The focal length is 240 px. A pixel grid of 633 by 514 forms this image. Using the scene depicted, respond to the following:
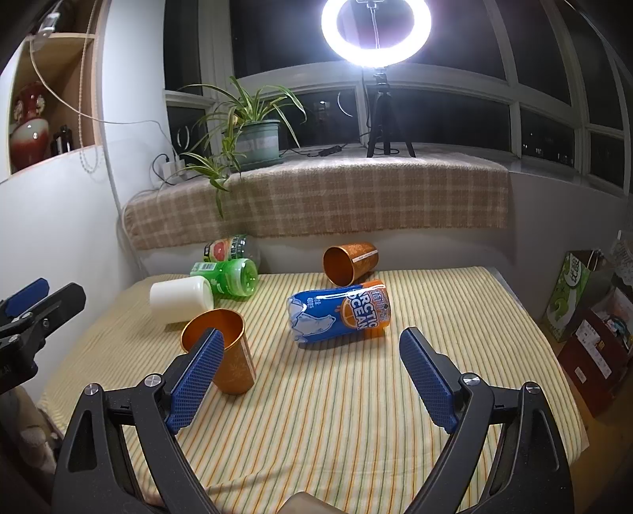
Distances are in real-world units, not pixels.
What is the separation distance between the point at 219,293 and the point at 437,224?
0.43 m

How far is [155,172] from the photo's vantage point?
1.995ft

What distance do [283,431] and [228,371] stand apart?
0.08 metres

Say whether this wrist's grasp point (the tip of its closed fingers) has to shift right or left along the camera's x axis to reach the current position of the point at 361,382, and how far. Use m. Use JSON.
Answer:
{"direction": "right", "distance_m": 0.055}

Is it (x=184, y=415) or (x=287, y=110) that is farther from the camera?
(x=287, y=110)

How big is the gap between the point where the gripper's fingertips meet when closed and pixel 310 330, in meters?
0.16

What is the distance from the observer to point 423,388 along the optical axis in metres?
0.08

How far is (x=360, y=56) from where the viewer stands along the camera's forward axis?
386 mm

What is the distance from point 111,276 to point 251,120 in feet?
1.79

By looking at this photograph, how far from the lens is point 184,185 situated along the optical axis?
521 mm

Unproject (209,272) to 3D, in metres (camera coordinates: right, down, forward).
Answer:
(-0.179, 0.017, 0.401)

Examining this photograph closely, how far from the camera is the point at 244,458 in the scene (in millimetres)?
172

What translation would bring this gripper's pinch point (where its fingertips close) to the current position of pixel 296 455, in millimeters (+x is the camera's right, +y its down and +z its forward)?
(-16, 144, 45)

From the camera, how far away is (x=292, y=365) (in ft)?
0.91

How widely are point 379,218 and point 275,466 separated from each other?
42.2cm

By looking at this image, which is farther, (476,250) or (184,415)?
(476,250)

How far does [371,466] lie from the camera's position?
0.510ft

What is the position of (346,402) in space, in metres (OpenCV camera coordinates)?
(0.037, 0.148, 0.224)

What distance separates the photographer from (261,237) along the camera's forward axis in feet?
1.64

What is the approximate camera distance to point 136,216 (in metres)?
0.51

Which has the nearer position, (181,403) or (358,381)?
(181,403)

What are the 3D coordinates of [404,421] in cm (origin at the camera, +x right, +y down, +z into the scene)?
(9.2, 15.8, 19.1)

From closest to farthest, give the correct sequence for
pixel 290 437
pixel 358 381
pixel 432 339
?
pixel 290 437
pixel 358 381
pixel 432 339

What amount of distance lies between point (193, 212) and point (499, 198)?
0.65m

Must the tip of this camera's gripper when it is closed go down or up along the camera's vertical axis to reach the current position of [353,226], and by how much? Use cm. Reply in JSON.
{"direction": "up", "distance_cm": 10.4}

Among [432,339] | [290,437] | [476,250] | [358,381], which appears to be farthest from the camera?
[476,250]

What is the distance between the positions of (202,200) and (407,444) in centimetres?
53.4
